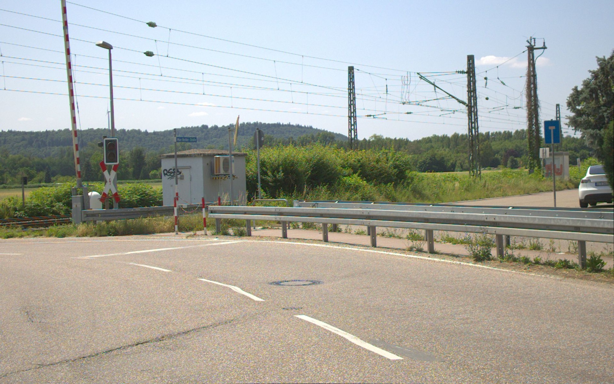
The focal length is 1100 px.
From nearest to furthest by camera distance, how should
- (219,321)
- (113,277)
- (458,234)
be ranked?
(219,321) → (113,277) → (458,234)

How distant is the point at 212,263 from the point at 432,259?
3.80m

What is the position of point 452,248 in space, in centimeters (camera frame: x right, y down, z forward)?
(268, 109, 1988)

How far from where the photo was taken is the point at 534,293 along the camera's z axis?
1366cm

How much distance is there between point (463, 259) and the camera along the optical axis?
18.0 metres

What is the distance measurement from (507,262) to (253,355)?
8.30m

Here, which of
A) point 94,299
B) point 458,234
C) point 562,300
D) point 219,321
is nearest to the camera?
point 219,321

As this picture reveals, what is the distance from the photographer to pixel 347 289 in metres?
14.5

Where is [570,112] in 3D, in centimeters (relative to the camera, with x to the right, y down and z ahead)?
(839, -239, 3471)

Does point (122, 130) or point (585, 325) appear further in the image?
point (122, 130)

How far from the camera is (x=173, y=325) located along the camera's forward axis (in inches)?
445

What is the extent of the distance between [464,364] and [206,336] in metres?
2.90

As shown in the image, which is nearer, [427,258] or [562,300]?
[562,300]

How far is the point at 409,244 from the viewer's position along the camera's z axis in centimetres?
2144

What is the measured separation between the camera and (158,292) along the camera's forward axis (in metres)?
14.5

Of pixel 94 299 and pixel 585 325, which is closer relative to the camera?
pixel 585 325

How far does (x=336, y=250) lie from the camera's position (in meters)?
20.4

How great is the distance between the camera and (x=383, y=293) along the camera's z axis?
1389 centimetres

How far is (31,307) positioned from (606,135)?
18356 mm

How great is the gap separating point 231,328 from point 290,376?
111 inches

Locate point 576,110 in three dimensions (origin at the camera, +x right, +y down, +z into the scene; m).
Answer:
(7.37, -2.09, 29.78)

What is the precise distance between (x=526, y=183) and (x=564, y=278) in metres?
57.6

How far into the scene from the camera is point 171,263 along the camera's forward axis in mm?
19108
